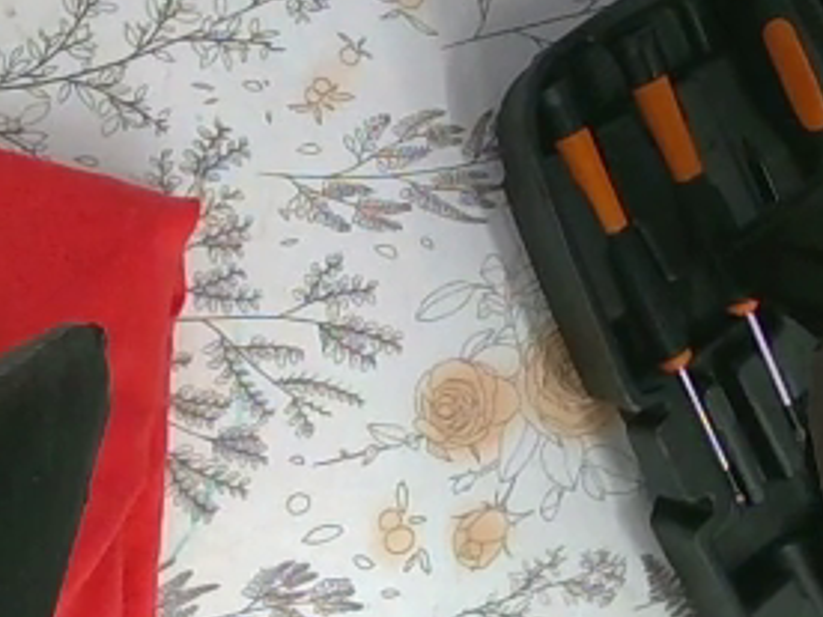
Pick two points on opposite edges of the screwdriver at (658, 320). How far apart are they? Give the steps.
Physical size ~ 13.7 cm
Edges: (555, 88), (740, 505)
Size in pixels = sqrt((740 - 555)**2 + (505 - 88)**2) = 456 px
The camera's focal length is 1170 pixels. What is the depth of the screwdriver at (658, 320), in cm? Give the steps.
Depth = focal length * physical size / size in pixels = 1170 * 13.7 / 456 = 35.2 cm
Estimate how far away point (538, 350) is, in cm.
35.5
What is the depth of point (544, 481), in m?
0.351
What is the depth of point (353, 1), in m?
0.339
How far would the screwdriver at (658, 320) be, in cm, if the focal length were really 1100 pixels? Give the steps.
Depth = focal length * physical size / size in pixels = 1100 * 13.7 / 456 = 33.0 cm
